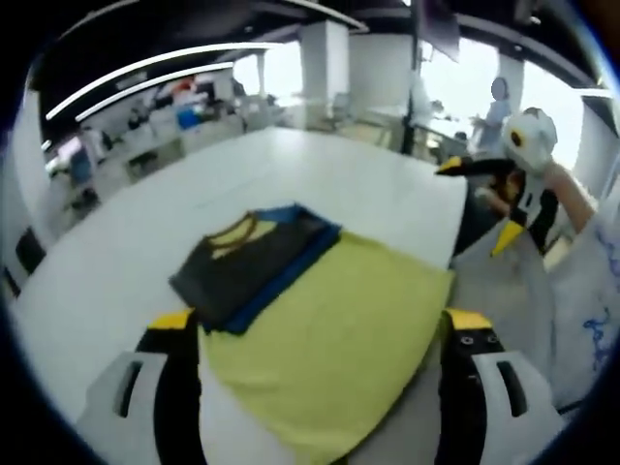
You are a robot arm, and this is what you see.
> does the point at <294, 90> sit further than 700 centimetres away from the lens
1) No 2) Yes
1
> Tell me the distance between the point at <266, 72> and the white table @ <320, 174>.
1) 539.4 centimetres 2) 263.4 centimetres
1
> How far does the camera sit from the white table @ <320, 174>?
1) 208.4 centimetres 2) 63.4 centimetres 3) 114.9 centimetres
2
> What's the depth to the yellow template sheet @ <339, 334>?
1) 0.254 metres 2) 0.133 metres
1
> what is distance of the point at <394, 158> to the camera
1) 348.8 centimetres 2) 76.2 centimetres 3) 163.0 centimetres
2
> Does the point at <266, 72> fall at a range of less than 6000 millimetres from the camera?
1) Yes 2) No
1
